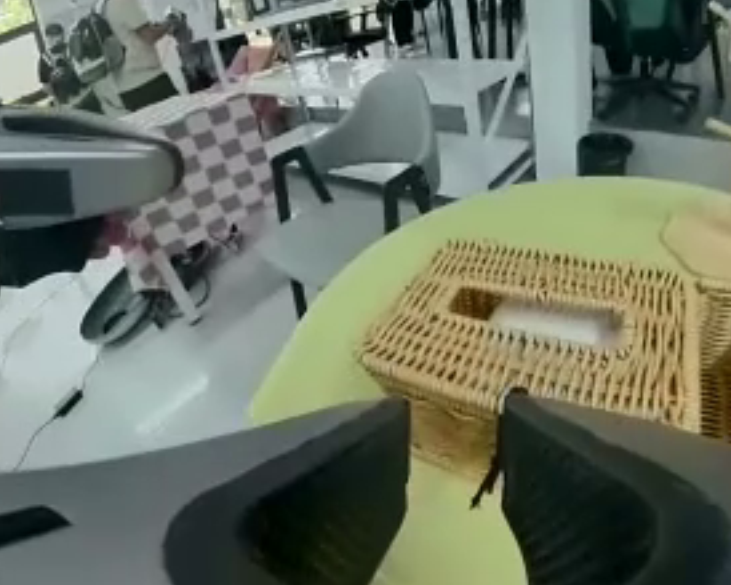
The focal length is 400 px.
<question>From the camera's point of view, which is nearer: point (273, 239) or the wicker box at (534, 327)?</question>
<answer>the wicker box at (534, 327)</answer>
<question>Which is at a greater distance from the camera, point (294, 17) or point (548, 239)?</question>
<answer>point (294, 17)</answer>
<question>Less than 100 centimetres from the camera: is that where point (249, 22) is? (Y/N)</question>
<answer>N</answer>
